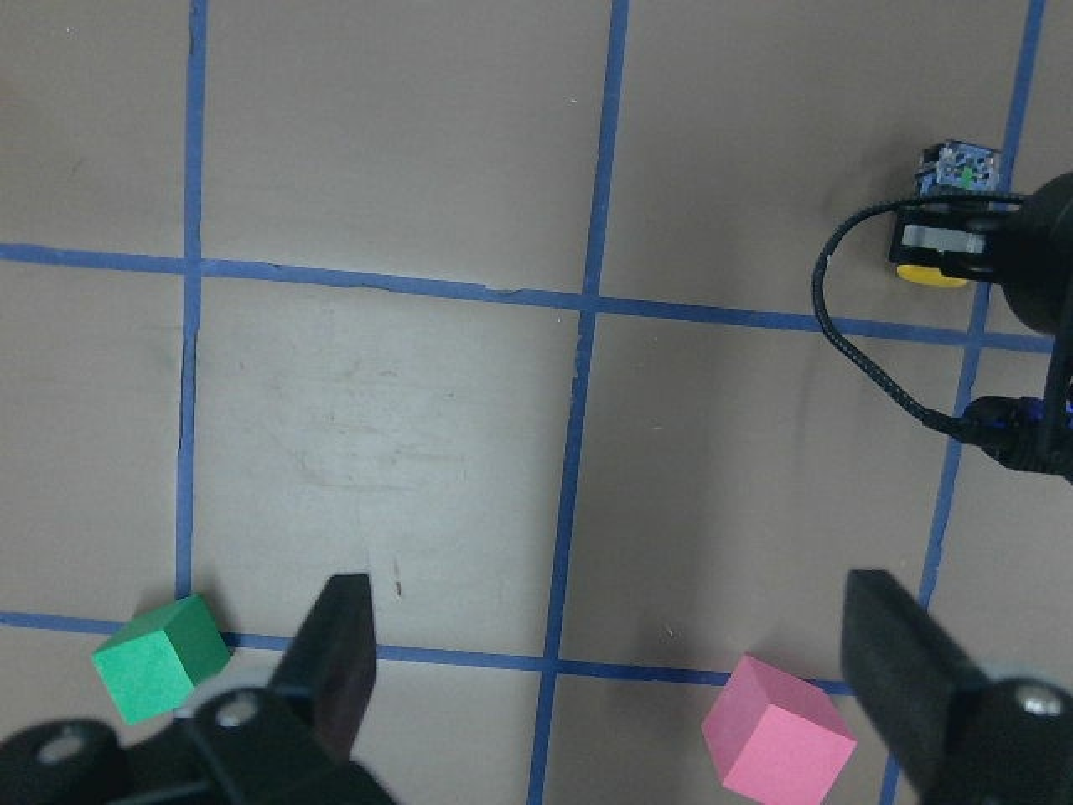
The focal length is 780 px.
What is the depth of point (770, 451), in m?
0.489
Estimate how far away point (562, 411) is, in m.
0.481
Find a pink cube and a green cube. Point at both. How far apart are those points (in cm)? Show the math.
Pink cube: pixel (780, 742), depth: about 46.2 cm
Green cube: pixel (155, 661), depth: about 45.1 cm
Offset in the image plane: about 36.7 cm
Depth offset = 46.2 - 45.1 = 1.1 cm
Distance = sqrt(offset in the image plane^2 + depth offset^2) = sqrt(36.7^2 + 1.1^2) = 36.7 cm
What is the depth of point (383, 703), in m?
0.511
